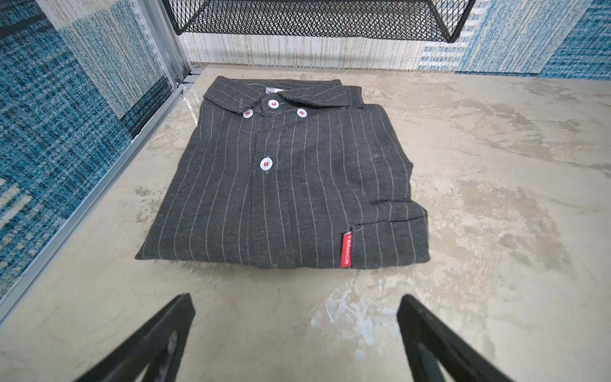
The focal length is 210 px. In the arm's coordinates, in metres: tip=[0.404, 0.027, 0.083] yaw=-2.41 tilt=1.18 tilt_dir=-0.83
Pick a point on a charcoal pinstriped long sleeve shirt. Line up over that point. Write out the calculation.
Charcoal pinstriped long sleeve shirt: at (287, 185)
Going straight down, the gripper lands at: (294, 335)
Error right in the image ≈ -0.004 m
Error up in the image ≈ 0.090 m
Image right, in the arm's axes = (cos(yaw), sin(yaw)) = (cos(-2.41), sin(-2.41)) = (-0.744, -0.668)
Image up, in the arm's axes = (-sin(yaw), cos(yaw)) = (0.668, -0.744)
Move = error right × image right + error up × image up = -0.004 × (-0.744, -0.668) + 0.090 × (0.668, -0.744) = (0.063, -0.064) m
Target = tip + move = (0.404, 0.027) + (0.063, -0.064) = (0.467, -0.037) m
Length of the move = √(0.063² + (-0.064)²) = 0.090 m
Lined up before moving (within 0.02 m)? 0.090 ≥ 0.02, so no
